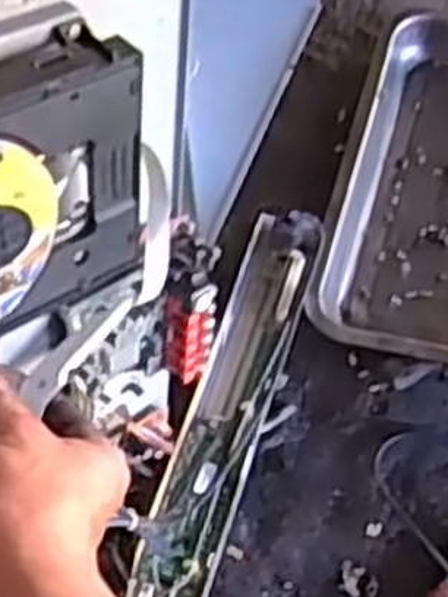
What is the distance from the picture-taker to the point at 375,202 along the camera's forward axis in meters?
0.91

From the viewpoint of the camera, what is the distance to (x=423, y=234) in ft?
2.95

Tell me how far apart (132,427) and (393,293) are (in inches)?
9.97

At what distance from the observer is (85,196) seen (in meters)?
0.56

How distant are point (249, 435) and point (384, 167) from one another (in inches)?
11.29

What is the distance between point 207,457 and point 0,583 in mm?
337

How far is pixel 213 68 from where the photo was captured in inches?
38.35

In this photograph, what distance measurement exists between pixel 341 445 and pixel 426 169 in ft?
0.87

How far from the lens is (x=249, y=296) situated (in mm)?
853

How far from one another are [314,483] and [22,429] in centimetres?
36.4

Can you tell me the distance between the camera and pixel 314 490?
2.629 feet

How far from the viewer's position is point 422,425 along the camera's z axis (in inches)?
31.99

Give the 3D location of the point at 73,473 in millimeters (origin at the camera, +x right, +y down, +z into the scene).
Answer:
(-66, 77, 479)

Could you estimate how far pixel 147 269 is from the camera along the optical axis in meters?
0.62

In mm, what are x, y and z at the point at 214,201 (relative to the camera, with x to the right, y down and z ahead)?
(-7, -80, 897)

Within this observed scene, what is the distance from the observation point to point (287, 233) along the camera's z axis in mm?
849

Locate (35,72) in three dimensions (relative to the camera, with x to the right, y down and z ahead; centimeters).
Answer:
(-8.1, -9.8, 48.2)
